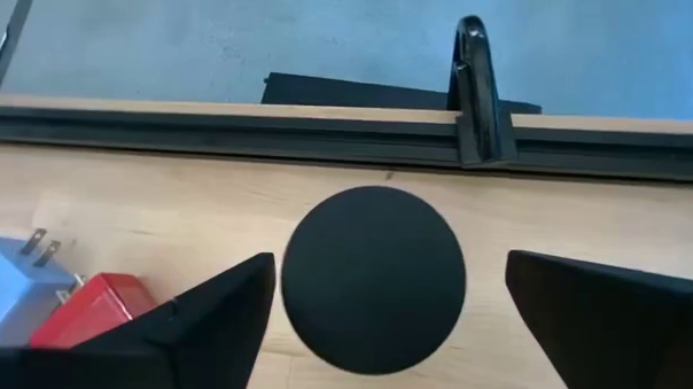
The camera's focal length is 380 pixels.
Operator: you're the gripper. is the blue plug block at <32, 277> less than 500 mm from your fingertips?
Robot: Yes
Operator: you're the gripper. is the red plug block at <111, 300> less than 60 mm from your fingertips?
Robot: No
